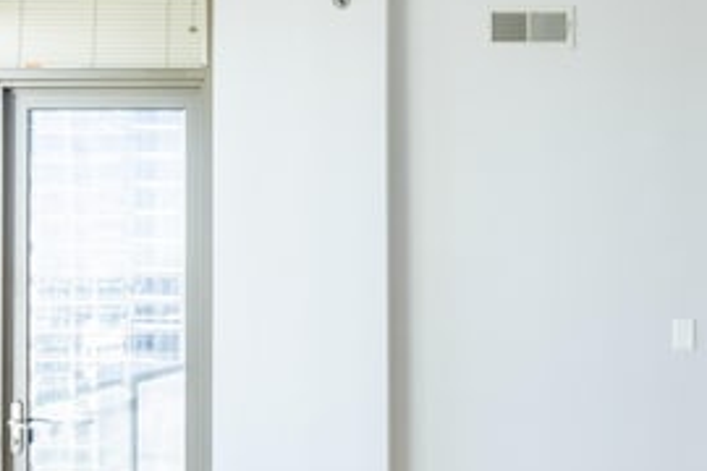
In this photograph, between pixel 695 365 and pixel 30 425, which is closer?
pixel 695 365

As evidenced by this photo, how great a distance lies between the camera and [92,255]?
3991 mm

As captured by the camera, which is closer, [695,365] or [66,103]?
[695,365]

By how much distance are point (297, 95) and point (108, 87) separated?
82 centimetres

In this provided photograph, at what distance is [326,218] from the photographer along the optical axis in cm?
364

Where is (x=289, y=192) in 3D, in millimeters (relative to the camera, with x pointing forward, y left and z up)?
(3677, 237, 170)

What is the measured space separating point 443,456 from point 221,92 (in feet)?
5.74

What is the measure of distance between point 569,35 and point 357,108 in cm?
92

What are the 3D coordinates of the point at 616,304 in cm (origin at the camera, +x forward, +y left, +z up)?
(345, -109, -29)

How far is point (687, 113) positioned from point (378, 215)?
1.35m

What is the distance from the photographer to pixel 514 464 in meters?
3.50

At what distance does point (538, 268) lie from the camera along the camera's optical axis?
3.53 m

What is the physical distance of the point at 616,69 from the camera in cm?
349

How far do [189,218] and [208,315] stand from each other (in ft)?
1.35

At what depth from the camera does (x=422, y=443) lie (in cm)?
359

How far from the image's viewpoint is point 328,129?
3.66 metres

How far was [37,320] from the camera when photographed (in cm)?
402

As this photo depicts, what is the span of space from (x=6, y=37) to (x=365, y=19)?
150 centimetres

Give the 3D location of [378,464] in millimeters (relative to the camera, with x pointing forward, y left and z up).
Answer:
(3533, -110, -936)

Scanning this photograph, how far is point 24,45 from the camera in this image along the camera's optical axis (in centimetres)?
400
